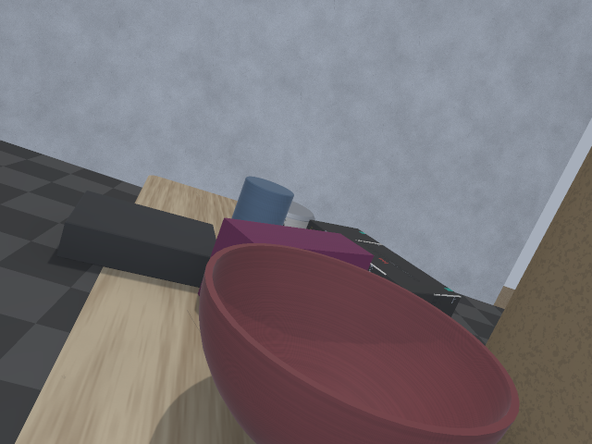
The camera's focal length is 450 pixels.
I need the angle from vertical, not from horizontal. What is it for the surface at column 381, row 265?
89 deg.

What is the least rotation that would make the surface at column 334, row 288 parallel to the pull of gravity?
15 deg.

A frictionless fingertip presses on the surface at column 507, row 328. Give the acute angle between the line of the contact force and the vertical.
90 deg.

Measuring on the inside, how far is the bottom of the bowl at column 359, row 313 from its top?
6.7 cm.

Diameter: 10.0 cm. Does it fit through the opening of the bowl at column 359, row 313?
Yes.

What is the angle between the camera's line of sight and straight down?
76 deg.

